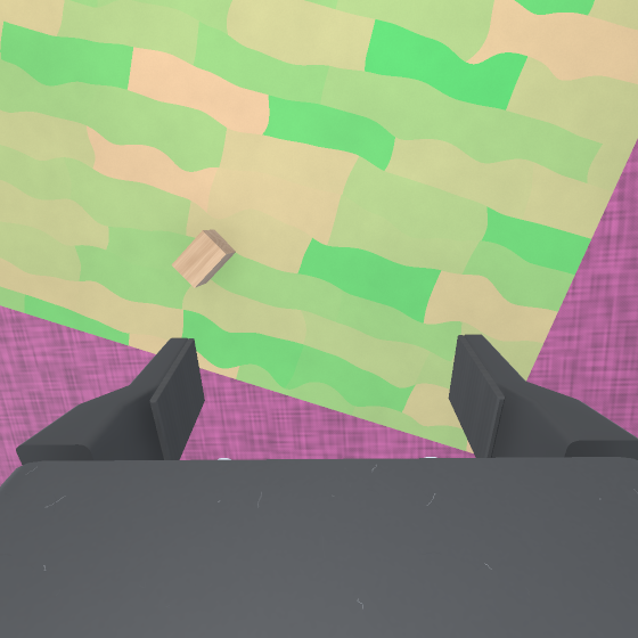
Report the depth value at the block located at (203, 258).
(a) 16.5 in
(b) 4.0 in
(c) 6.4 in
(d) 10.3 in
(d)
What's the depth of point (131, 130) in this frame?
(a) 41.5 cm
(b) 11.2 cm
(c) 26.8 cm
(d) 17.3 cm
(c)
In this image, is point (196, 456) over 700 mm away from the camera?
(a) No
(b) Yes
(a)
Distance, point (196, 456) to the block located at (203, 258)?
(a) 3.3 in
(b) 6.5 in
(b)
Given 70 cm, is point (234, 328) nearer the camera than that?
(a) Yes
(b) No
(a)
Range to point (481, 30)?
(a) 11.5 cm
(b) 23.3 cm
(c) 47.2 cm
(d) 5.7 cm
(b)
